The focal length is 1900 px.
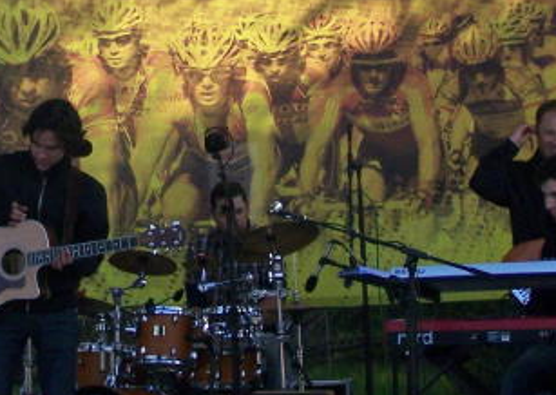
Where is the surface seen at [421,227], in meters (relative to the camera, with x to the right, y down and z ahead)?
(0.72, 0.15, 9.66)

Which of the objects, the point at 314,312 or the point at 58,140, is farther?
the point at 314,312

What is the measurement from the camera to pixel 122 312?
9.25 meters

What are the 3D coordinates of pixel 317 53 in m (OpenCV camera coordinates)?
(0.20, -0.74, 9.72)

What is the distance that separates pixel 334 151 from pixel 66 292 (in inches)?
94.7

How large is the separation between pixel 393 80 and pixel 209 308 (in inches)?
65.3

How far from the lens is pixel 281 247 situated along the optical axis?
8715mm

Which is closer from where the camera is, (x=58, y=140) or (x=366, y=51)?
(x=58, y=140)

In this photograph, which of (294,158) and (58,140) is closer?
(58,140)

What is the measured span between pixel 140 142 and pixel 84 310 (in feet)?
4.41

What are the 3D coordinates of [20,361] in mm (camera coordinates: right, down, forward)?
(-1080, 689, 7959)

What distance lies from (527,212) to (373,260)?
1.56 m

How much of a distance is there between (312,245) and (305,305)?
0.43m

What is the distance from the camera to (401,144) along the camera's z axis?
31.8 feet

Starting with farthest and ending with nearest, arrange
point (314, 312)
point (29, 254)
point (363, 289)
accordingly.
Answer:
point (314, 312) > point (363, 289) > point (29, 254)

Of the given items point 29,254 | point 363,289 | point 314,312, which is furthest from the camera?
point 314,312

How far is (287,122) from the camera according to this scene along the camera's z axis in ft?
31.9

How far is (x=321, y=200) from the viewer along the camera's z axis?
969cm

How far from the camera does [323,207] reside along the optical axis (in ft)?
31.7

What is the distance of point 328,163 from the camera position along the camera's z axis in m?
9.70

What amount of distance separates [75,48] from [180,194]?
0.96m

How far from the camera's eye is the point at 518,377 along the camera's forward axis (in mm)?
7316

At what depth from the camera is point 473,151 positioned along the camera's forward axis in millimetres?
9652
